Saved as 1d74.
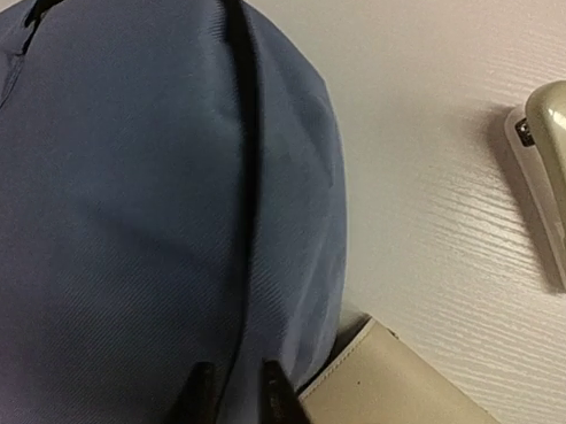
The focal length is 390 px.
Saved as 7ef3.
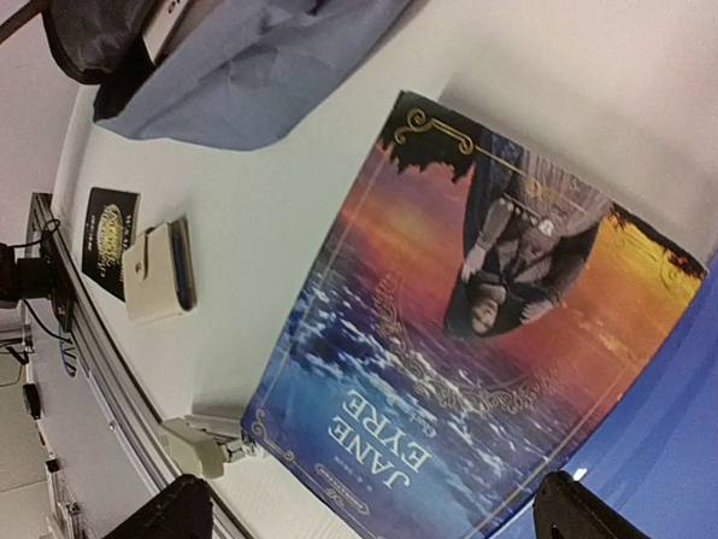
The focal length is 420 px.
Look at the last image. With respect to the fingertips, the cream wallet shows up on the left side of the frame.
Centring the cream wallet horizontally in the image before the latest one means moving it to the left.
